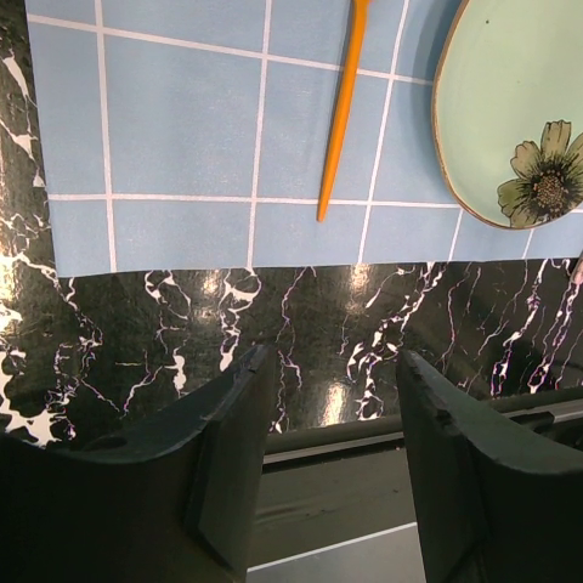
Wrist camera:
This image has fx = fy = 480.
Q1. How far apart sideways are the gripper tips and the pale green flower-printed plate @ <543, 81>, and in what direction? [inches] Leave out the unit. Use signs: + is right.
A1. 5.7

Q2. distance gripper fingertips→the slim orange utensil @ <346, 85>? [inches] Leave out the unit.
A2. 7.7

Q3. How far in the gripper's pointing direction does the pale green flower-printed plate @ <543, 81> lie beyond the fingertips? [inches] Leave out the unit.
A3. 10.0

